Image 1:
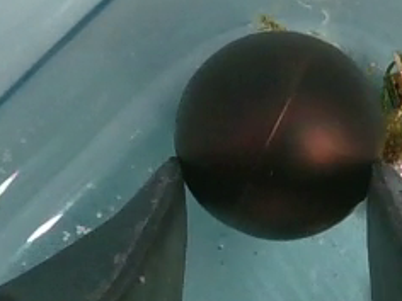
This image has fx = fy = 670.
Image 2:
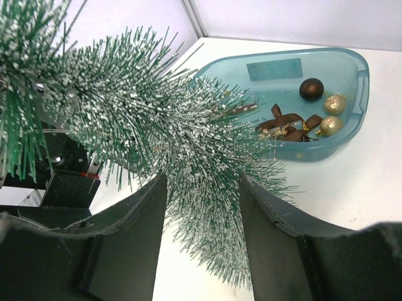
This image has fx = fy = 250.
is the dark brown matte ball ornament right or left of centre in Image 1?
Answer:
right
